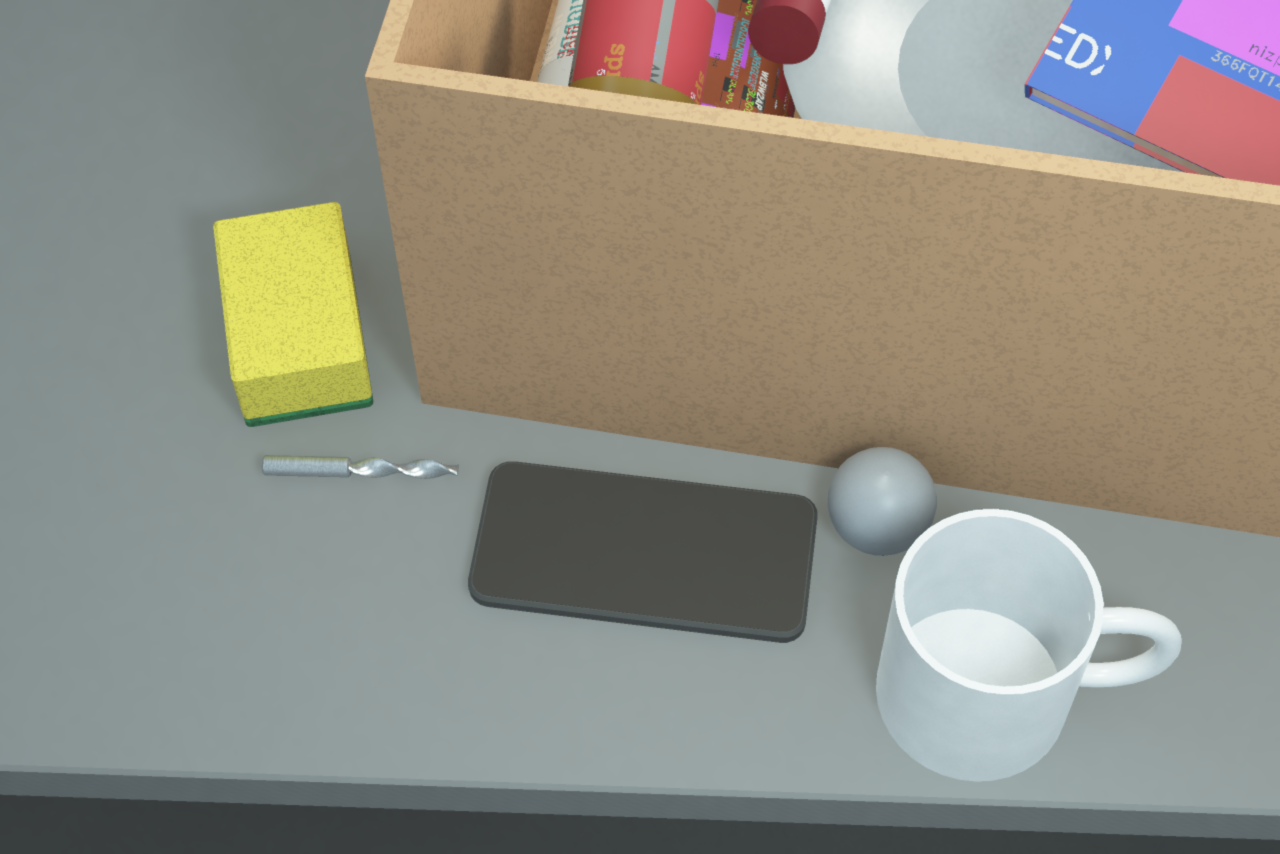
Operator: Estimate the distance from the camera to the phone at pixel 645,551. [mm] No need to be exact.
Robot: The depth is 905 millimeters.
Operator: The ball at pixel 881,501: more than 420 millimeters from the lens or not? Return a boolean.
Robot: True
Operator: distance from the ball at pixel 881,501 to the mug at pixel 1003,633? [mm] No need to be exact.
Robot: approx 77 millimeters
